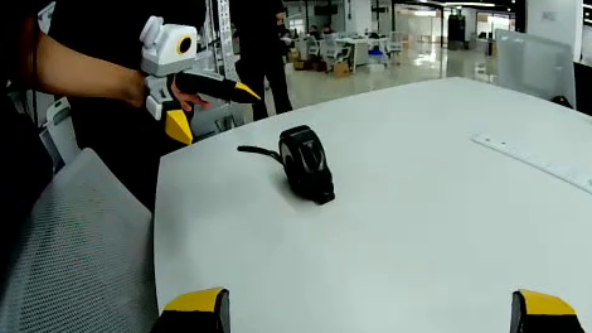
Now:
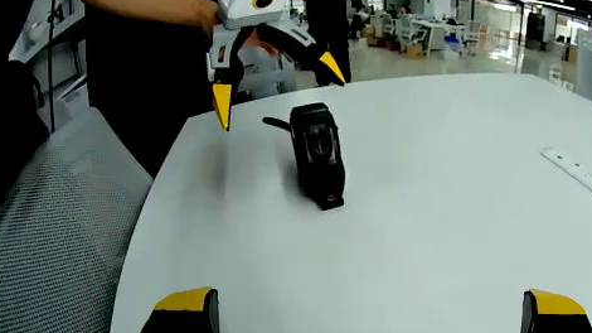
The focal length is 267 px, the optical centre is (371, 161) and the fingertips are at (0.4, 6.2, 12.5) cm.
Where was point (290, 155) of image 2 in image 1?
[278, 170]
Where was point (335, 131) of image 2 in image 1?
[320, 145]
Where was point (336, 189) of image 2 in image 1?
[327, 187]
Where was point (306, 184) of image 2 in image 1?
[301, 189]
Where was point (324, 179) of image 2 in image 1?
[316, 182]
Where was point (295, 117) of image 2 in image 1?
[286, 138]
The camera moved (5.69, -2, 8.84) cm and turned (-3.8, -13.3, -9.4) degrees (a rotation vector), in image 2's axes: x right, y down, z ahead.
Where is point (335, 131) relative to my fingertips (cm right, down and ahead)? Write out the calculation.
Match in image 1: (320, 145)
Lens distortion: small
With the camera's turn undone = (320, 145) rotated by (3.8, 13.3, 9.4) degrees = (387, 125)
Shift in x = 387 - 335 = 52 px
Pixels from centre = 387 - 371 = 16 px
Depth = (focal length · move right - pixels from centre · move ahead) / shift = (267 · 5.69 - 16 · 8.84) / 52 = (1519.23 - 141.44) / 52 = 1377.79 / 52 = 26.5 cm
Right of the camera = (x - centre x) · depth / focal length = (335 - 371) · 26.5 / 267 = -3.6 cm
Down from the camera = (y - centre y) · depth / focal length = (131 - 161) · 26.5 / 267 = -3.0 cm
Offset = (right, down, depth) - fingertips = (-3.6, -3.0, 26.5) - (0.4, 6.2, 12.5) = (-4.0, -9.2, 14.0) cm
Is that point where the fingertips would close? no
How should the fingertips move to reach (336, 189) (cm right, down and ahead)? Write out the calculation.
Match in image 1: (327, 187)
Lens distortion: small
With the camera's turn undone = (327, 187) rotated by (3.8, 13.3, 9.4) degrees = (387, 167)
Shift in x = 387 - 336 = 51 px
Pixels from centre = 387 - 371 = 16 px
Depth = (focal length · move right - pixels from centre · move ahead) / shift = (267 · 5.69 - 16 · 8.84) / 51 = (1519.23 - 141.44) / 51 = 1377.79 / 51 = 27.0 cm
Right of the camera = (x - centre x) · depth / focal length = (336 - 371) · 27.0 / 267 = -3.5 cm
Down from the camera = (y - centre y) · depth / focal length = (189 - 161) · 27.0 / 267 = 2.8 cm
Offset = (right, down, depth) - fingertips = (-3.5, 2.8, 27.0) - (0.4, 6.2, 12.5) = (-3.9, -3.4, 14.5) cm
Is that point where the fingertips would close? no
